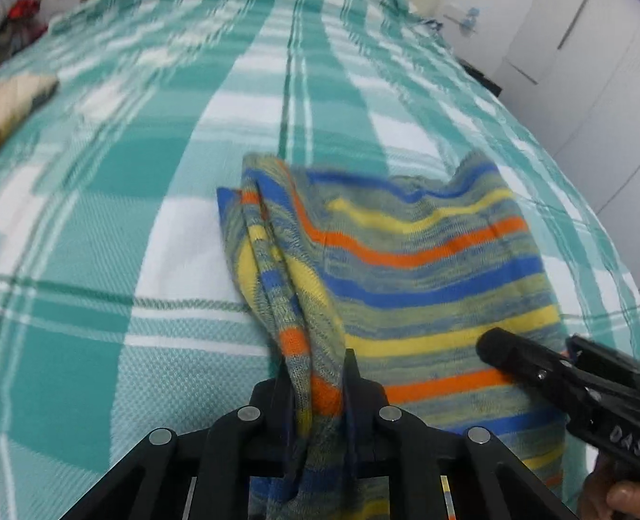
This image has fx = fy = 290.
1. At what distance from the camera does the spot at column 465, row 102 appear (centimeters)?
53
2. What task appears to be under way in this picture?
Folding or handling a cloth
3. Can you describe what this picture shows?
Black gripper jaws are at a striped cloth lying on a checked bedspread, with another black device and part of a hand at the right.
4. How far back from the lens is the spot at column 327, row 111 (centimeters)?
29
5. From the camera, how far is the teal-and-white checked bedspread at column 83, row 205 (centimeters)?
15
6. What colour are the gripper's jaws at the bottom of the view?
Black
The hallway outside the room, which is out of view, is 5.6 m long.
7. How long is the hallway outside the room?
The hallway is 5.6 m long.
8. distance camera the spot at column 221, row 297
In centimeters, please.
15
